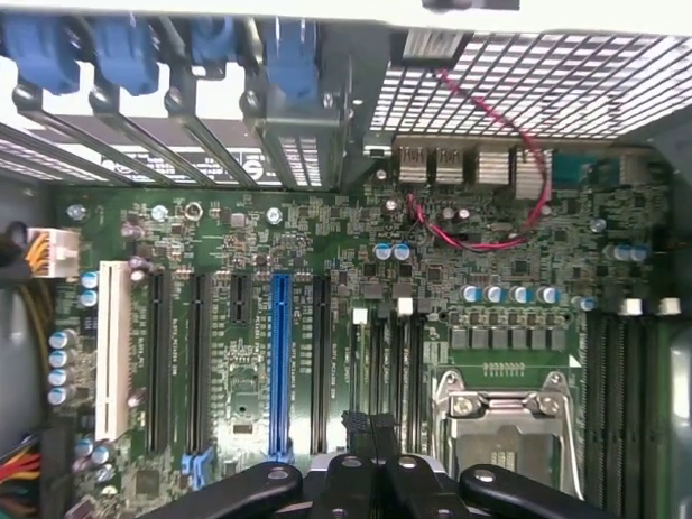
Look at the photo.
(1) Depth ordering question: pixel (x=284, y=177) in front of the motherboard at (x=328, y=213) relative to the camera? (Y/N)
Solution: Y
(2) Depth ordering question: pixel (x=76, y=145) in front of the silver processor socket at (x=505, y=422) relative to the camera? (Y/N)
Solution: Y
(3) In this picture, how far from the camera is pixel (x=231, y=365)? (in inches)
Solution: Around 8.9 inches.
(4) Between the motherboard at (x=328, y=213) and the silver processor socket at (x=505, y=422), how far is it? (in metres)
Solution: Around 0.140 metres.
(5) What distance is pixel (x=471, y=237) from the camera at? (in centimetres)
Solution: Roughly 23.1 centimetres from the viewpoint.
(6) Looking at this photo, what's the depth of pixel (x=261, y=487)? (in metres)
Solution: The camera is 0.087 metres from pixel (x=261, y=487).
